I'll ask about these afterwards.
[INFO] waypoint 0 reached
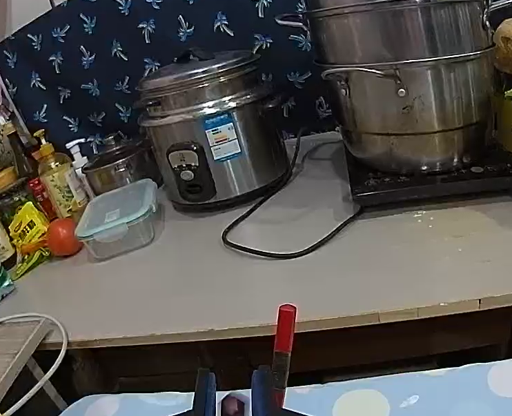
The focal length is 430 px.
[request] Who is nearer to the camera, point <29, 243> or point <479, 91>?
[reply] Point <479, 91>.
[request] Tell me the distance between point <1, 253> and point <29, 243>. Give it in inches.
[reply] 2.7 inches.
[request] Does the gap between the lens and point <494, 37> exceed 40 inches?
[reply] No.
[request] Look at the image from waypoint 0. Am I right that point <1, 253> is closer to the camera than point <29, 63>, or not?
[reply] Yes.
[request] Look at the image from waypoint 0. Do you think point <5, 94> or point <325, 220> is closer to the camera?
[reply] Point <325, 220>.
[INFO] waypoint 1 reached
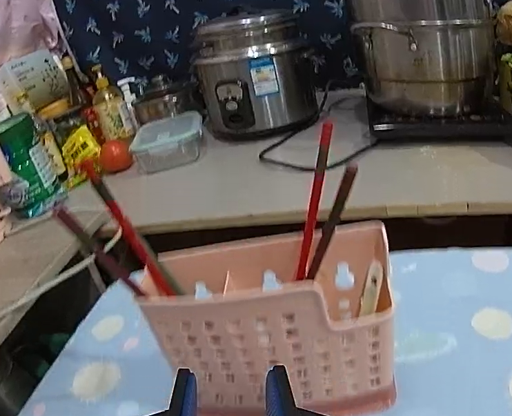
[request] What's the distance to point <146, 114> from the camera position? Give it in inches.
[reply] 42.0 inches.
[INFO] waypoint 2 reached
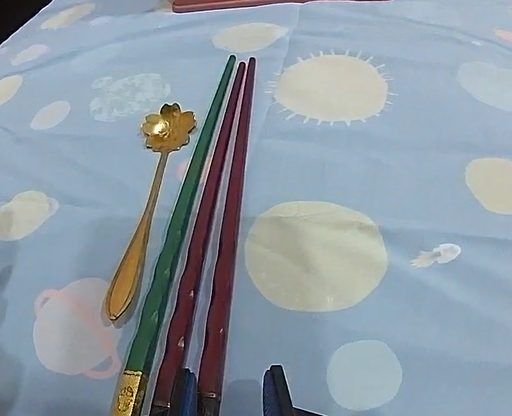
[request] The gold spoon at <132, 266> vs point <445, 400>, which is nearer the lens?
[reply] Point <445, 400>.
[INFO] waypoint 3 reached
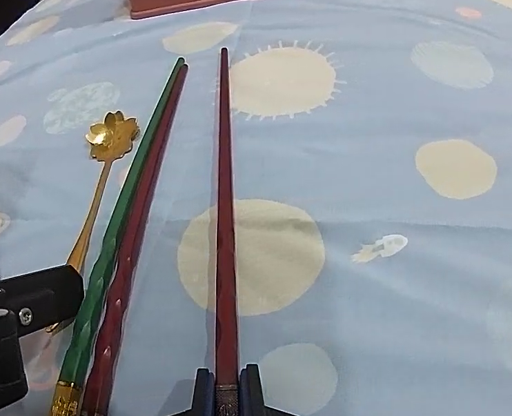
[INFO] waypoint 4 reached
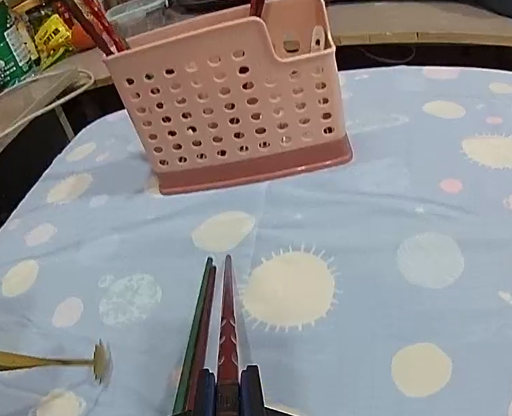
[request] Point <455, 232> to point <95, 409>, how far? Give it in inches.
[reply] 10.8 inches.
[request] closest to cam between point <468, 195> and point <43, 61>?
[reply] Point <468, 195>.
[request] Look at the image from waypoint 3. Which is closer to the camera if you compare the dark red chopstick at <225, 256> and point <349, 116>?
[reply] The dark red chopstick at <225, 256>.
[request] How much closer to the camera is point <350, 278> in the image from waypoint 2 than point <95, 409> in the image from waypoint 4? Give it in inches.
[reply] 3.4 inches.
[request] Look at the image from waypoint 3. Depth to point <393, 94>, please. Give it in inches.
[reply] 7.8 inches.
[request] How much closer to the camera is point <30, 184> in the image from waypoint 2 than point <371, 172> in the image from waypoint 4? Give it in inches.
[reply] 5.8 inches.
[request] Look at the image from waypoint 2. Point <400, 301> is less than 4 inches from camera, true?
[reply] No.
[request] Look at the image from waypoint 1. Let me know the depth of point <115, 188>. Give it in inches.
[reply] 33.3 inches.
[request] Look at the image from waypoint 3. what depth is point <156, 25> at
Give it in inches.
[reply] 11.9 inches.
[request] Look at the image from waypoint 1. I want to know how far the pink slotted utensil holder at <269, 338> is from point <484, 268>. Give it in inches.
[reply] 12.0 inches.
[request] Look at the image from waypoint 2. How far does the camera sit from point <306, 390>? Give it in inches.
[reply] 4.9 inches.
